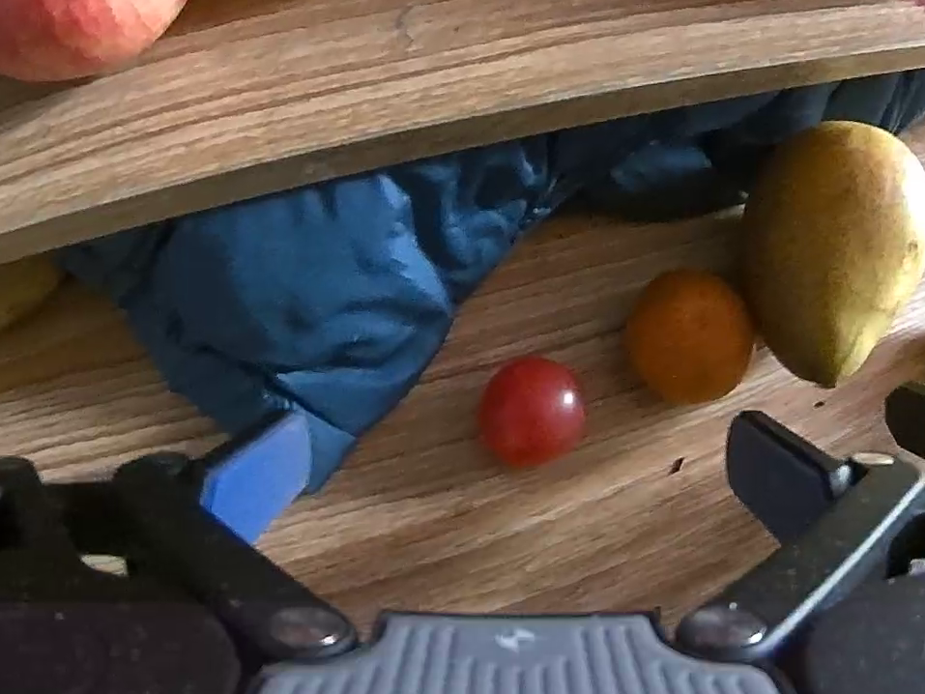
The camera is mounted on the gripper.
Query: To bring the cherry tomato at (533, 412) into the middle of the view after focusing on the yellow-green pear, should I tell the operator to pan right or left?
(1) right (2) left
Result: (2)
Query: To pan the camera from the yellow-green pear toward the small orange fruit at (690, 339), which way should it not turn, right or left?
(1) left (2) right
Result: (2)
Query: Would the cherry tomato at (533, 412) have a smaller row number than the yellow-green pear in an image array where row 0 is the top?
(1) yes (2) no
Result: (2)
Query: To get the dark blue cloth at (318, 291) out of the picture by the longest sideways route, do I slide it right or left?
(1) right (2) left
Result: (1)
Query: After spinning the image a half circle, would the dark blue cloth at (318, 291) lie left or right of centre?
(1) left (2) right
Result: (2)
